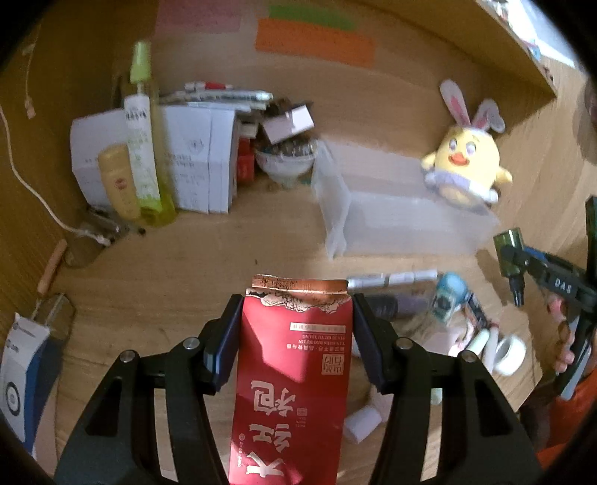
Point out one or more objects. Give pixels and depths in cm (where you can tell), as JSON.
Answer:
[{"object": "green bottle", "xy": [509, 248]}, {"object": "yellow chick plush", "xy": [465, 168], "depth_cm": 34.1}, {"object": "clear plastic bin", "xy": [396, 213]}, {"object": "wooden table", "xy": [187, 269], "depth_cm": 20.8}, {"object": "red packet", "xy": [295, 377], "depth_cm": 9.0}]

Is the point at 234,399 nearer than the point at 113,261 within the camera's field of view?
Yes

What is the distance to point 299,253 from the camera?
0.805 feet

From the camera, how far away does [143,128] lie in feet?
0.55

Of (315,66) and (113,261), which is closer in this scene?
(113,261)

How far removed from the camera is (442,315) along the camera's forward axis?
0.19 meters

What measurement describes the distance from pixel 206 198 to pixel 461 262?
35.7cm

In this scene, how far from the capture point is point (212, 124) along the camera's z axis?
20.5cm

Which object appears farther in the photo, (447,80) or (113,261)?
(447,80)

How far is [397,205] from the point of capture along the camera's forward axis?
0.20 metres

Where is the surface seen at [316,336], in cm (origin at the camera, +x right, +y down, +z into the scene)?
(0.8, 4.3, 9.8)

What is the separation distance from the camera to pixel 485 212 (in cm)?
26.2

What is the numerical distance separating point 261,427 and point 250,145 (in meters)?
0.31

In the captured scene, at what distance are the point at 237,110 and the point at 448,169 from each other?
0.40 metres

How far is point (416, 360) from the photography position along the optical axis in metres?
0.06

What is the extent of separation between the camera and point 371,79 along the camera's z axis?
0.33 meters

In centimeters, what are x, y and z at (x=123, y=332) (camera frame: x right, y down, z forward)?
(-15.0, 7.8, 14.3)

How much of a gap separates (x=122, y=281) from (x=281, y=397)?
197 millimetres
